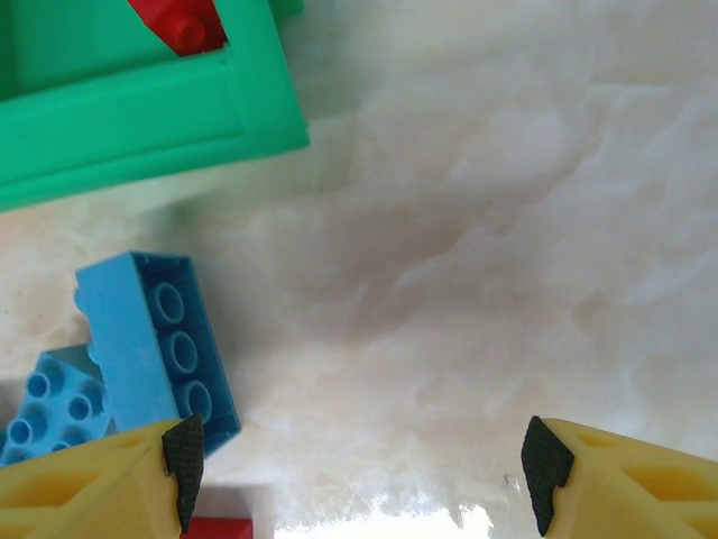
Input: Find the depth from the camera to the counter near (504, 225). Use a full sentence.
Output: The camera is separated from the counter near (504, 225) by 13.7 cm.
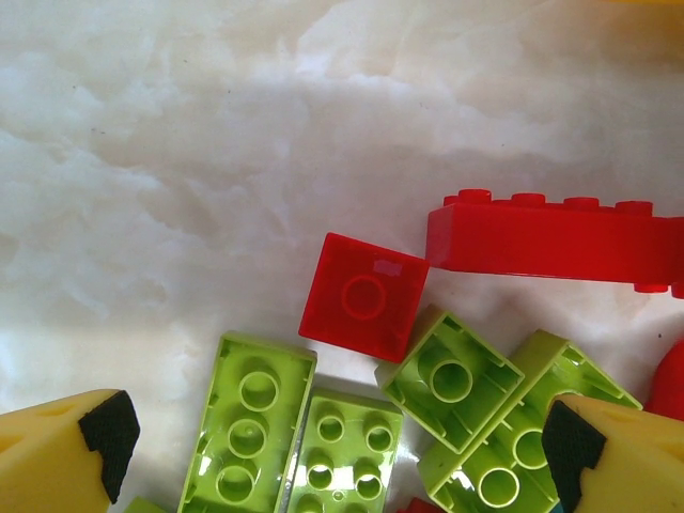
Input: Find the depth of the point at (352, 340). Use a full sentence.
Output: The camera is separated from the point at (352, 340) by 12.5 cm.
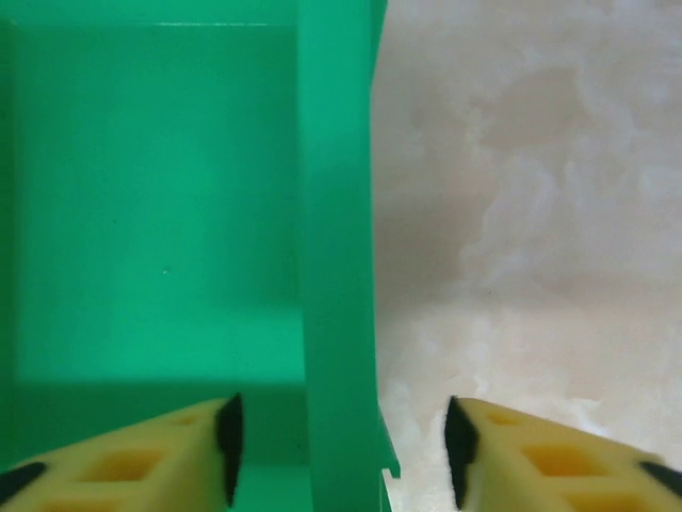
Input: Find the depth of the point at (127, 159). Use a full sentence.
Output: The camera is separated from the point at (127, 159) by 13.2 cm.
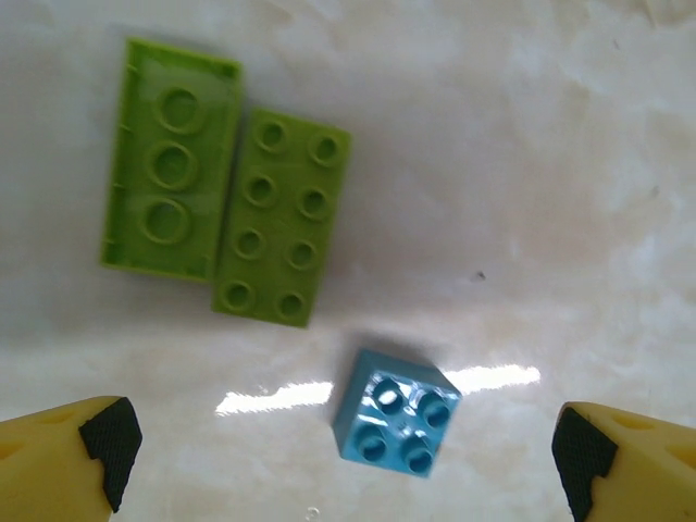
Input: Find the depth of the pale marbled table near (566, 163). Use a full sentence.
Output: The camera is separated from the pale marbled table near (566, 163) by 15.4 cm.
